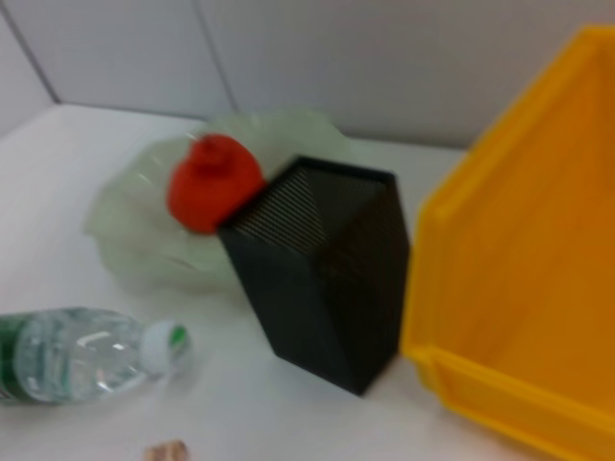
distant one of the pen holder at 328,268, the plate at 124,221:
The plate.
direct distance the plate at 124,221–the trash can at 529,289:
0.330 m.
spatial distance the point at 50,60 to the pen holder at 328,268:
0.730 m.
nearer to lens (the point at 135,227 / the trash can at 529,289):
The trash can at 529,289.
